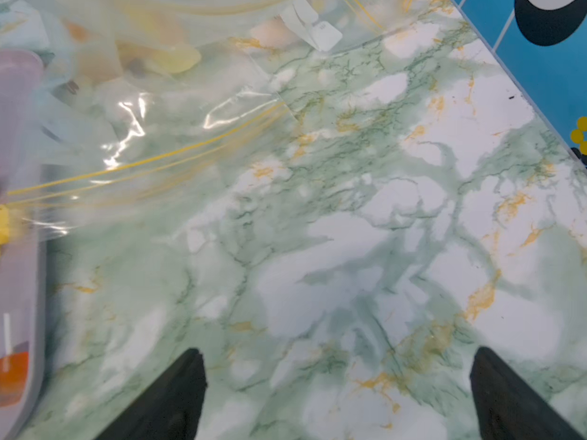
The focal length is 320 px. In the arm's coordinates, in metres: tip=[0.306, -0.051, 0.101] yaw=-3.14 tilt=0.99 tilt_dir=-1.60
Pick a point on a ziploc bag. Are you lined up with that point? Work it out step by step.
Ziploc bag: at (199, 123)
Going straight down, the gripper lands at: (323, 373)
Error right in the picture: about -0.098 m
Error up in the picture: about 0.154 m
Picture right, in the arm's axes = (cos(yaw), sin(yaw)) = (cos(-3.14), sin(-3.14)) = (-1.000, -0.002)
Picture up, in the arm's axes = (-sin(yaw), cos(yaw)) = (0.002, -1.000)
Move = error right * picture right + error up * picture up = -0.098 * (-1.000, -0.002) + 0.154 * (0.002, -1.000) = (0.098, -0.154) m
Goal = tip + move = (0.306, -0.051) + (0.098, -0.154) = (0.404, -0.205) m
Distance to move = sqrt(0.098^2 + (-0.154)^2) = 0.183 m
Lined up (within 0.02 m)? 0.183 >= 0.02, so no
